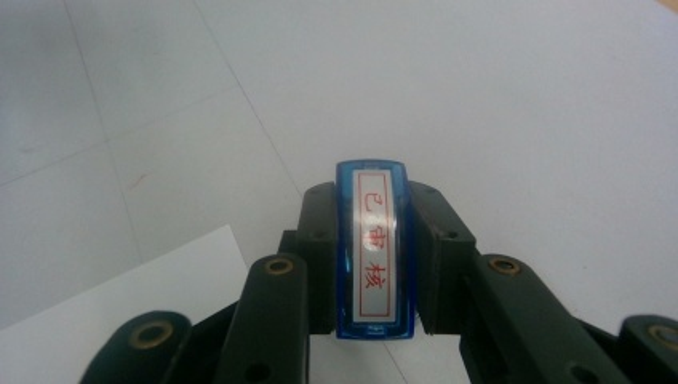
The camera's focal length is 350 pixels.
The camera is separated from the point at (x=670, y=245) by 6.9 in.
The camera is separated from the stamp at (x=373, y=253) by 3.0 in.
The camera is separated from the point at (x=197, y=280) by 7.1 in.
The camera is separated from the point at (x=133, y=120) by 9.0 in.
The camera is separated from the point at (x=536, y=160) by 8.0 in.
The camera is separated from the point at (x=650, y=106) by 8.5 in.
